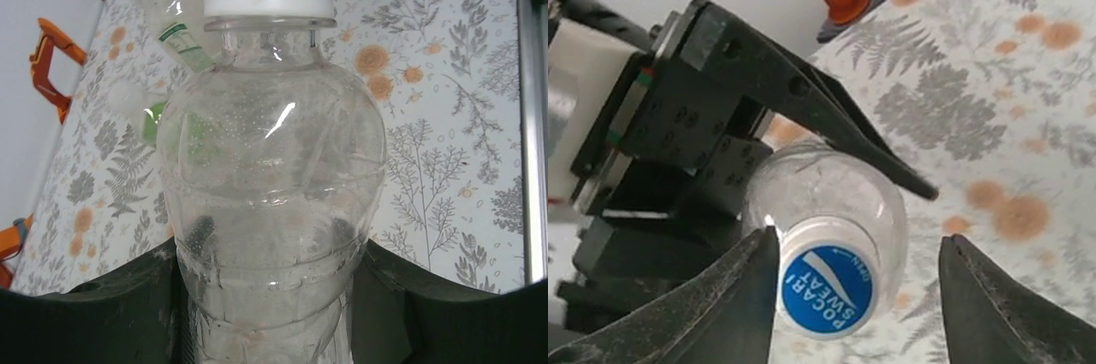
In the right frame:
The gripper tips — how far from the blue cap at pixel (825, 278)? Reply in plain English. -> From the end effector fingertips to the blue cap at pixel (825, 278) it is 0.018 m.
